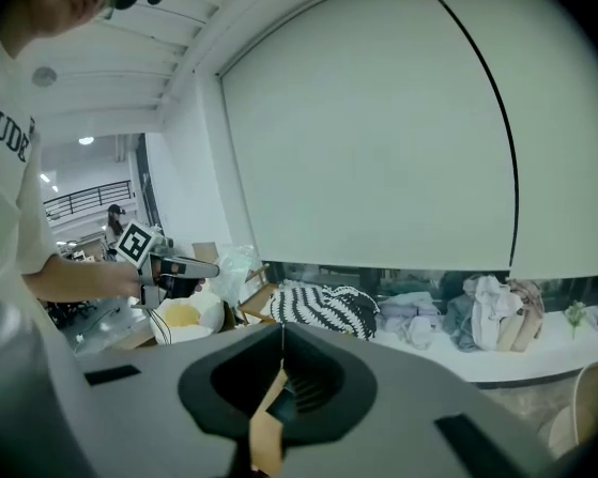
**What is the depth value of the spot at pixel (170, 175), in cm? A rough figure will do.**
approx. 169 centimetres

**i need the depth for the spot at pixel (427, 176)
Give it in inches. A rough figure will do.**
approx. 25 inches

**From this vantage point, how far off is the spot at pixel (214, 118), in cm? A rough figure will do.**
approx. 109 centimetres

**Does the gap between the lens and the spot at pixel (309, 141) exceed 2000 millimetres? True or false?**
false

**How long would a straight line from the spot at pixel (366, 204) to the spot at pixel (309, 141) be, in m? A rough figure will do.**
approx. 0.49 metres

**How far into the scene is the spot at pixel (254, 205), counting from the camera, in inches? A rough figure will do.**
approx. 51 inches

